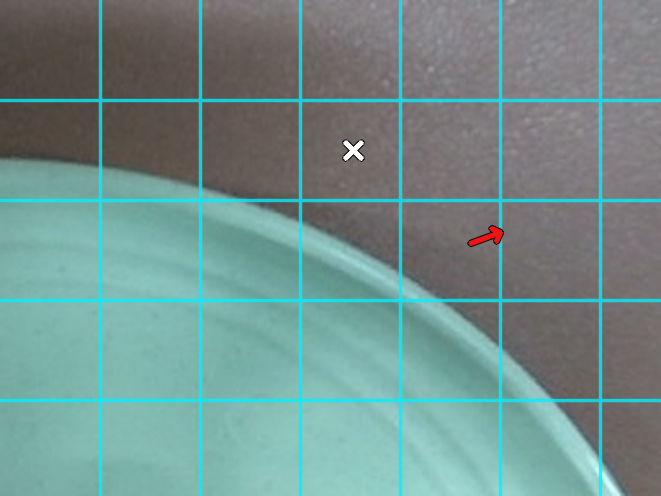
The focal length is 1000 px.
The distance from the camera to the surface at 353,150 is 15.0 centimetres.
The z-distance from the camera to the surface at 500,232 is 15.5 centimetres.
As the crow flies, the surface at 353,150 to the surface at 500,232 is 2.6 centimetres.
